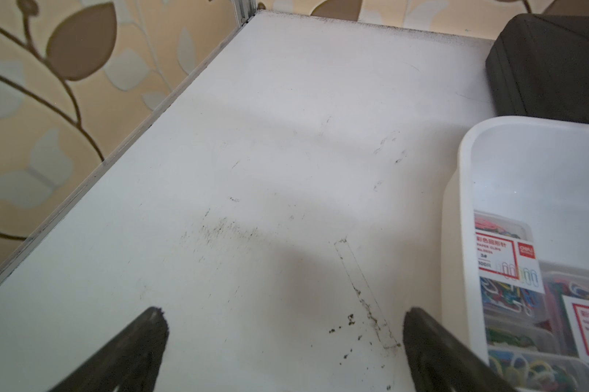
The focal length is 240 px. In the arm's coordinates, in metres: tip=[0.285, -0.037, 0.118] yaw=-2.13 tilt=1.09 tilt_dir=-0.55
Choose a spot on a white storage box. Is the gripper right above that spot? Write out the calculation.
White storage box: at (547, 173)
Going straight down, the gripper lands at: (290, 345)
Offset right in the picture ≈ 0.221 m
Offset up in the picture ≈ 0.110 m
Picture right, in the arm's axes = (cos(yaw), sin(yaw)) = (cos(-2.13), sin(-2.13)) = (-0.531, -0.848)
Picture up, in the arm's axes = (-sin(yaw), cos(yaw)) = (0.848, -0.531)
Move = offset right · picture right + offset up · picture up = 0.221 · (-0.531, -0.848) + 0.110 · (0.848, -0.531) = (-0.024, -0.246) m
New position = tip + move = (0.285, -0.037) + (-0.024, -0.246) = (0.261, -0.283) m
Length of the move = √((-0.024)² + (-0.246)²) = 0.247 m
Lined up (within 0.02 m)? 0.247 ≥ 0.02, so no
